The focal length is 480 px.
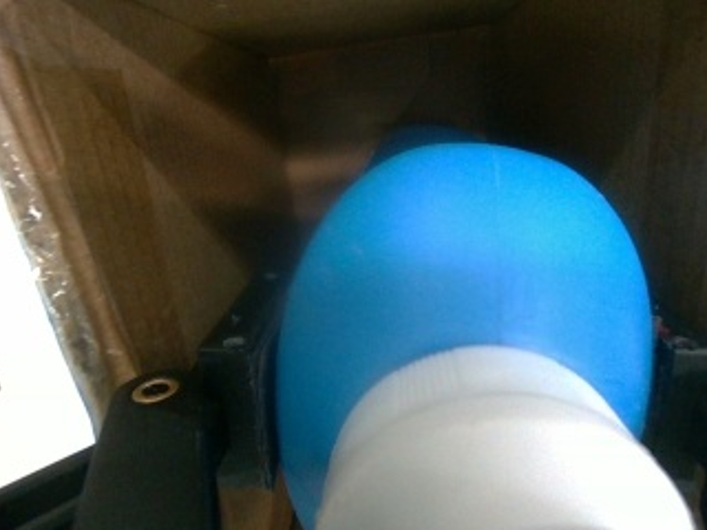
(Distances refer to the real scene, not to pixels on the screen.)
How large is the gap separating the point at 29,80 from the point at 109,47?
0.072ft

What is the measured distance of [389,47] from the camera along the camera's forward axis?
0.199 meters

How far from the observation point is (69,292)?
0.224 ft

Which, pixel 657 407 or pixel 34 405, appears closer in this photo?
pixel 657 407

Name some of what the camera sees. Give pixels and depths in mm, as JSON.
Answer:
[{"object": "bottle", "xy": [473, 299], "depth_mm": 63}]

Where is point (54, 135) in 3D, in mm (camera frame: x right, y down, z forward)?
(-40, -17, 66)

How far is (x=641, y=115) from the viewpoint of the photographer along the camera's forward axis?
92mm

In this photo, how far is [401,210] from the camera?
0.066 meters

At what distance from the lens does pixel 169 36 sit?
0.328ft

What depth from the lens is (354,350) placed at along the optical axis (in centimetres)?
6.7

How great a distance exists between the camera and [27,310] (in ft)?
0.833

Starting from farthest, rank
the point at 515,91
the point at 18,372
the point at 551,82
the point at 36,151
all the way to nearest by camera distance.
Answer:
the point at 18,372 → the point at 515,91 → the point at 551,82 → the point at 36,151

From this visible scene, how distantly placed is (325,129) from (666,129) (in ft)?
0.489

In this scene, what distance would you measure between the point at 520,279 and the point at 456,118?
6.19 inches

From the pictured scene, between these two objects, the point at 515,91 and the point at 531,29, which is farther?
the point at 515,91

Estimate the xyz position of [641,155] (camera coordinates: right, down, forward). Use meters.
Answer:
(0.060, -0.023, 0.094)

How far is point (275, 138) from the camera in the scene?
0.634 feet

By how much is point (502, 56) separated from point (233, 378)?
0.542 feet
